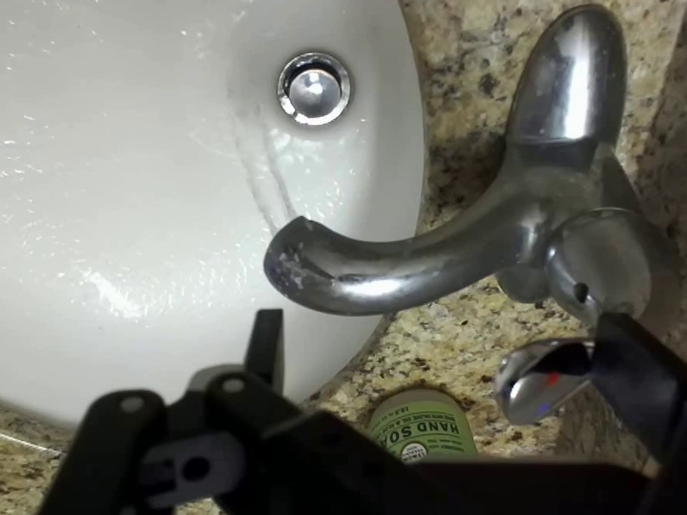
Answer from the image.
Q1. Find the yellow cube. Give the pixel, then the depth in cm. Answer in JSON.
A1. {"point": null, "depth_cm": null}

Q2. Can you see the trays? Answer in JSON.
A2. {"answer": false}

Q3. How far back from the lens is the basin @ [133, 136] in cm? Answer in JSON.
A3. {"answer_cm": 40.3}

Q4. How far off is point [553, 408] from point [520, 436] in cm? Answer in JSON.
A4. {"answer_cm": 28.6}

